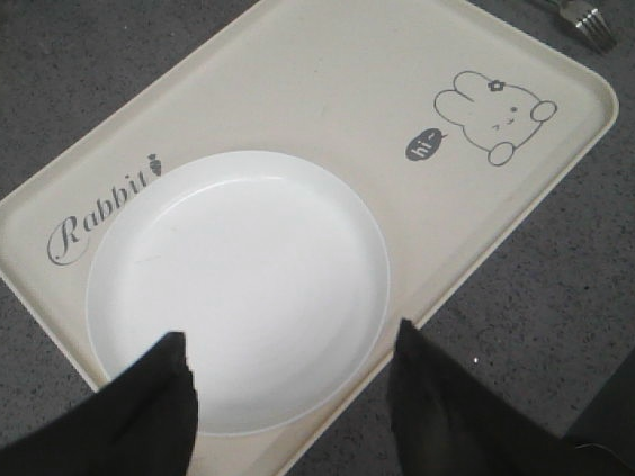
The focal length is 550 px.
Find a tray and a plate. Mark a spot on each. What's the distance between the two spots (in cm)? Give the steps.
Tray: pixel (449, 118), depth ≈ 39.0 cm
Plate: pixel (247, 252), depth ≈ 35.7 cm
Gap in the image plane ≈ 16.8 cm
Depth gap = 39.0 - 35.7 = 3.3 cm
Distance = sqrt(gap in the image plane^2 + depth gap^2) = sqrt(16.8^2 + 3.3^2) = 17.1 cm
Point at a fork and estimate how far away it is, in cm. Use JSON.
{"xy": [595, 23], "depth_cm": 41.2}
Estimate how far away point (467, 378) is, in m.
0.09
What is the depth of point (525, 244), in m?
0.35
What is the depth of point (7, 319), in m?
0.36
